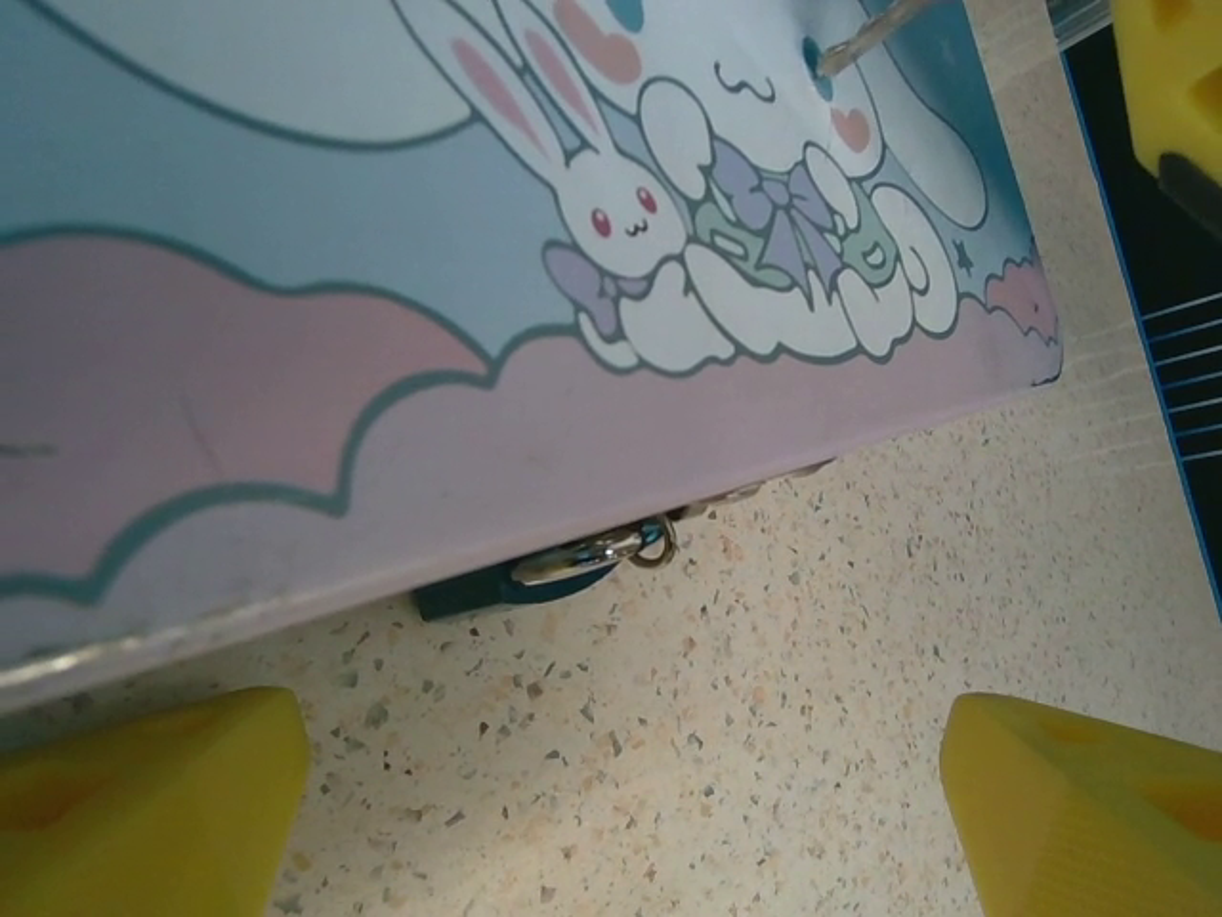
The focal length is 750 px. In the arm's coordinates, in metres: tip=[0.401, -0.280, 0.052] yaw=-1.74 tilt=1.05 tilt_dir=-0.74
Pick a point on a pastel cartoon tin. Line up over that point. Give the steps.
Pastel cartoon tin: at (384, 287)
Where the gripper would land: (461, 727)
Offset right in the picture ≈ -0.053 m
Offset up in the picture ≈ 0.023 m
Picture right, in the arm's axes = (cos(yaw), sin(yaw)) = (cos(-1.74), sin(-1.74)) = (-0.168, -0.986)
Picture up, in the arm's axes = (-sin(yaw), cos(yaw)) = (0.986, -0.168)
Move = offset right * picture right + offset up * picture up = -0.053 * (-0.168, -0.986) + 0.023 * (0.986, -0.168) = (0.032, 0.048) m
Target = tip + move = (0.401, -0.280) + (0.032, 0.048) = (0.433, -0.232) m
Length of the move = sqrt(0.032^2 + 0.048^2) = 0.058 m
Already lined up (within 0.02 m)? 0.058 >= 0.02, so no
